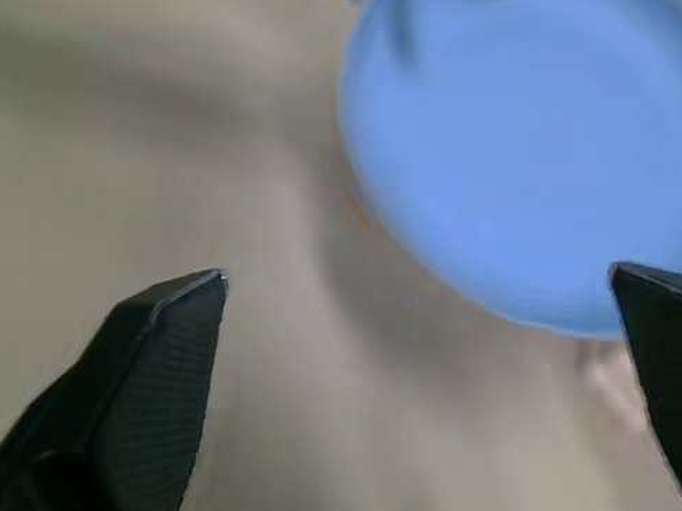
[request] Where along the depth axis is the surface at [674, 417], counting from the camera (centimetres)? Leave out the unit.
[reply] 7.9
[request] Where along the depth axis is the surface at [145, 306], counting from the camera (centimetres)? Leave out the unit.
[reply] 7.6
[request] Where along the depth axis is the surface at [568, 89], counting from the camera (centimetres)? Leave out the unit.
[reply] 25.6
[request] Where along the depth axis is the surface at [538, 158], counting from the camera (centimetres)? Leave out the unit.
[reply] 25.0
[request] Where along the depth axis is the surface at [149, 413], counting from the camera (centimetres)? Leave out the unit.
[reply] 7.0
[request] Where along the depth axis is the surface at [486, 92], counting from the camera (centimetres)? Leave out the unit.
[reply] 25.5
